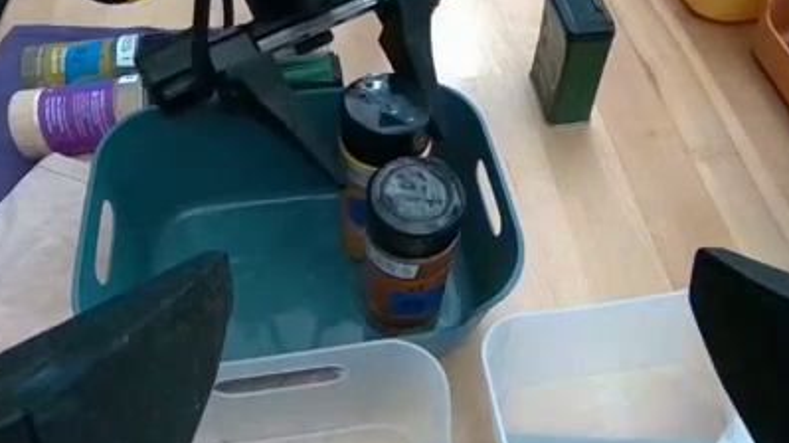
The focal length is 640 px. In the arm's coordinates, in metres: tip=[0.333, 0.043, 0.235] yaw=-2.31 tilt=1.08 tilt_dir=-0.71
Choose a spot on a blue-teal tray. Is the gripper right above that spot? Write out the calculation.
Blue-teal tray: pixel (161, 248)
Spot straight below the gripper: below the picture
Gap right in the picture ≈ -0.164 m
Gap up in the picture ≈ 0.160 m
Picture right, in the arm's axes = (cos(yaw), sin(yaw)) = (cos(-2.31), sin(-2.31)) = (-0.674, -0.739)
Picture up, in the arm's axes = (-sin(yaw), cos(yaw)) = (0.739, -0.674)
Move = gap right × picture right + gap up × picture up = -0.164 × (-0.674, -0.739) + 0.160 × (0.739, -0.674) = (0.229, 0.013) m
Goal = tip + move = (0.333, 0.043) + (0.229, 0.013) = (0.562, 0.056) m
Distance to move = √(0.229² + 0.013²) = 0.229 m
Lined up (within 0.02 m)? 0.229 ≥ 0.02, so no
